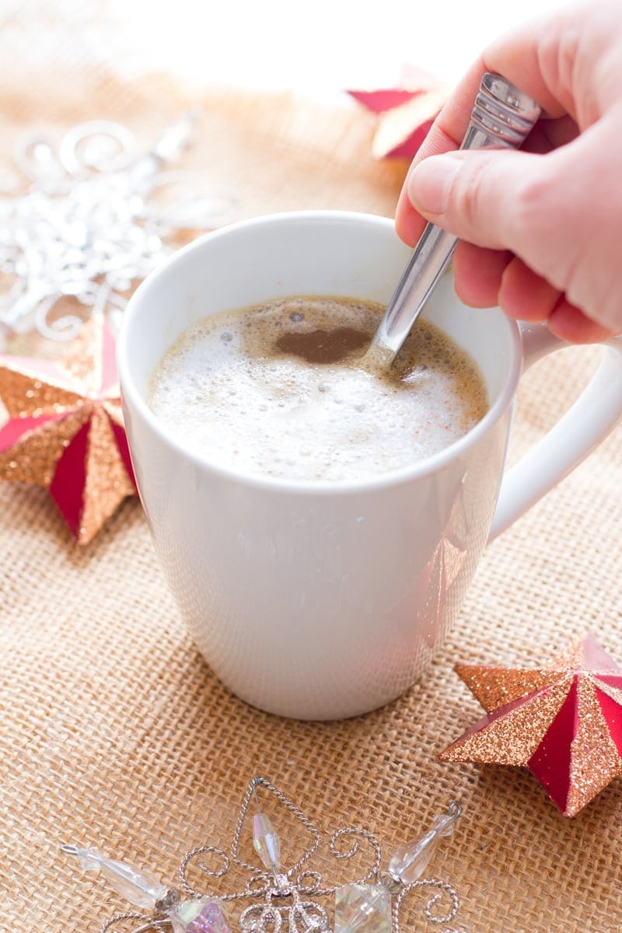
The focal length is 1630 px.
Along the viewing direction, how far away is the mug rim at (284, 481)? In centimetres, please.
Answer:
34.0
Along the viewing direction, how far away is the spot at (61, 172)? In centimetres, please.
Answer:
58.1
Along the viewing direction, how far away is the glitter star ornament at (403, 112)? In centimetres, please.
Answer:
56.8
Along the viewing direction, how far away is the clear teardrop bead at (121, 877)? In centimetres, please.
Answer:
37.1
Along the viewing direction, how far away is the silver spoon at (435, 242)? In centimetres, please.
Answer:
37.8
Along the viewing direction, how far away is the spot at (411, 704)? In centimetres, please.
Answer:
41.6
